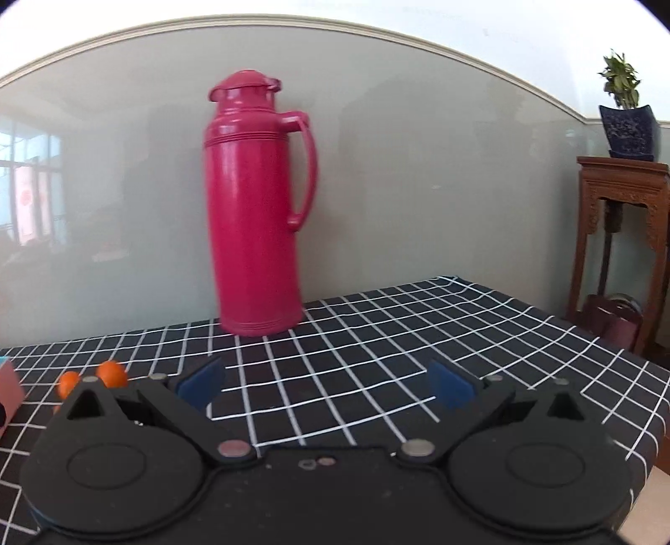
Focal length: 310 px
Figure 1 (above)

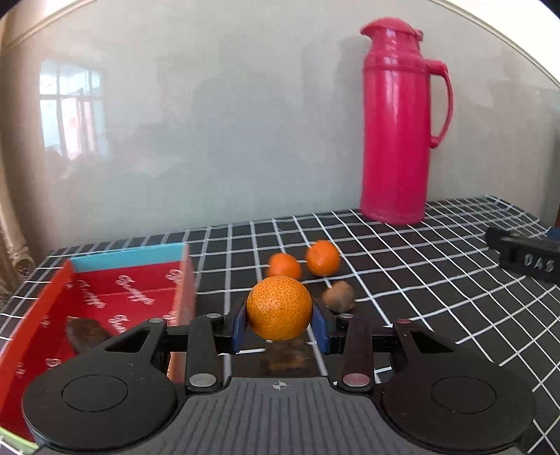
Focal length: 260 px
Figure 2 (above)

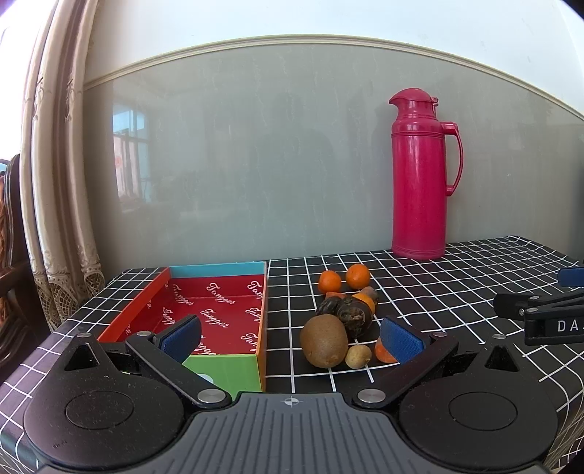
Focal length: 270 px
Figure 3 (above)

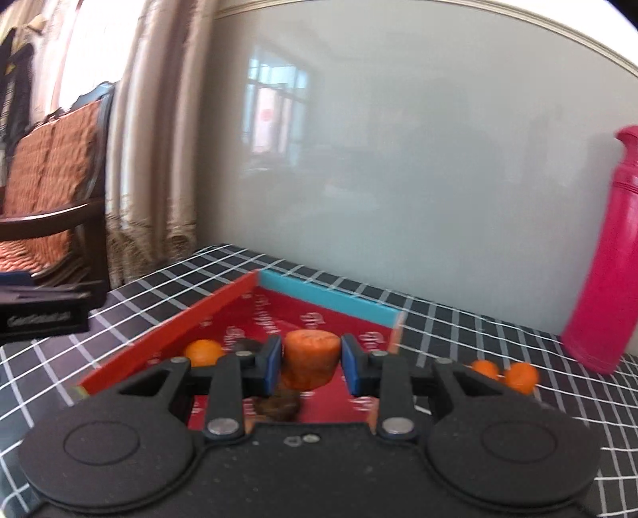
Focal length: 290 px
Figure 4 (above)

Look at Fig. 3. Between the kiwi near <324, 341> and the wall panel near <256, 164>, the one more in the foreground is the kiwi.
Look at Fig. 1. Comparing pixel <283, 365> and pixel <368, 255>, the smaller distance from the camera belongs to pixel <283, 365>.
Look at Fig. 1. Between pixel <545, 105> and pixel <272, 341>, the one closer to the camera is pixel <272, 341>.
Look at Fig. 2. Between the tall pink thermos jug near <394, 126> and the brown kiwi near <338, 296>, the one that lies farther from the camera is the tall pink thermos jug.
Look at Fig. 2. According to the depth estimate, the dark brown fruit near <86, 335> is 18 centimetres from the camera.
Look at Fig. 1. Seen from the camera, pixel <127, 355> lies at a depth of 37 centimetres.
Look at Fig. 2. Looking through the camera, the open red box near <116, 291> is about 28 centimetres away.
